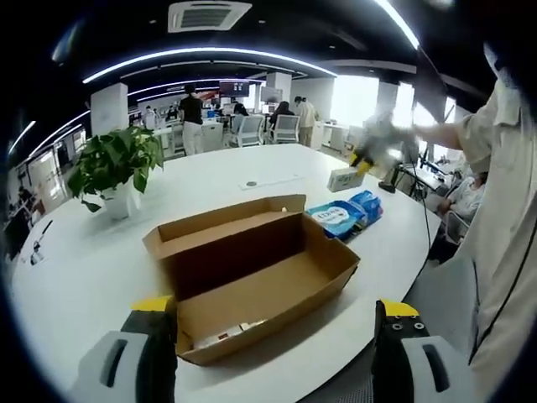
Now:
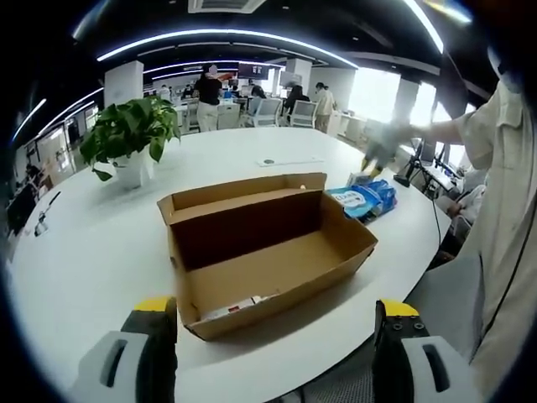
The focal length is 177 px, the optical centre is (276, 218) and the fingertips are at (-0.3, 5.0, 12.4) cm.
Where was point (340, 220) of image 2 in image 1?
[322, 241]
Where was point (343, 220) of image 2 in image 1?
[325, 241]
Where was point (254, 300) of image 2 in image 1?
[242, 327]
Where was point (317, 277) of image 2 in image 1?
[302, 301]
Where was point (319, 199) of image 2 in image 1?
[300, 222]
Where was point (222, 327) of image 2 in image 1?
[214, 354]
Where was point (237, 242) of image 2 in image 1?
[223, 270]
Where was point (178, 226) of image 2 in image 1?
[166, 260]
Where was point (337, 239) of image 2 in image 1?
[321, 260]
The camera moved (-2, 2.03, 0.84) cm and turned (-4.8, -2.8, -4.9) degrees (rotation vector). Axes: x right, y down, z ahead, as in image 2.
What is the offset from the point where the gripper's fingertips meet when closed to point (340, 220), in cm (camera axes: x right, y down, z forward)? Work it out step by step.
Same point in image 1: (322, 241)
Lens distortion: too large to triangulate
Depth by eye: about 32.0 cm
Right of the camera: about 12.0 cm
Down from the camera: about 0.3 cm
From the fingertips = (right, down, depth) - fingertips = (12.0, 0.3, 32.0) - (-0.3, 5.0, 12.4) = (12.3, -4.7, 19.6) cm
Between the fingers? no
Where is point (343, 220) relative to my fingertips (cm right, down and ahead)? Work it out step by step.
Same point in image 1: (325, 241)
Lens distortion: too large to triangulate
Depth by eye: about 31.1 cm
Right of the camera: about 12.3 cm
Down from the camera: about 0.3 cm
From the fingertips = (right, down, depth) - fingertips = (12.3, 0.3, 31.1) - (-0.3, 5.0, 12.4) = (12.6, -4.7, 18.7) cm
Between the fingers? no
